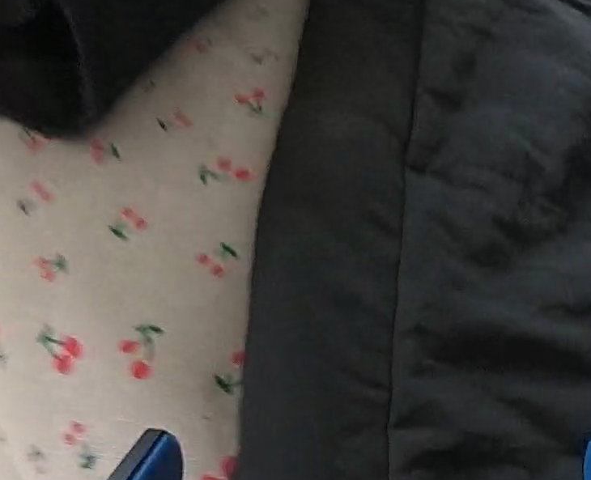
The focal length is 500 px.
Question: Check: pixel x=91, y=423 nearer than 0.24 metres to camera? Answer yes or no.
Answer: yes

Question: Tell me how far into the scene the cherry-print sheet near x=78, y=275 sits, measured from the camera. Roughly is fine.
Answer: around 0.15 metres

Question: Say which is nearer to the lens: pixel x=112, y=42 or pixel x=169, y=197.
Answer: pixel x=112, y=42

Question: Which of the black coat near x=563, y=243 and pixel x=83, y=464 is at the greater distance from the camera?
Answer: the black coat near x=563, y=243

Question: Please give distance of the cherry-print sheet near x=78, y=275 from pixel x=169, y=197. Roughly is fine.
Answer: around 0.04 metres

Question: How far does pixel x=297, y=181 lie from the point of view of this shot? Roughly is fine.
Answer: around 0.16 metres

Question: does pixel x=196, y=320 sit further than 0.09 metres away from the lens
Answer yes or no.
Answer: yes

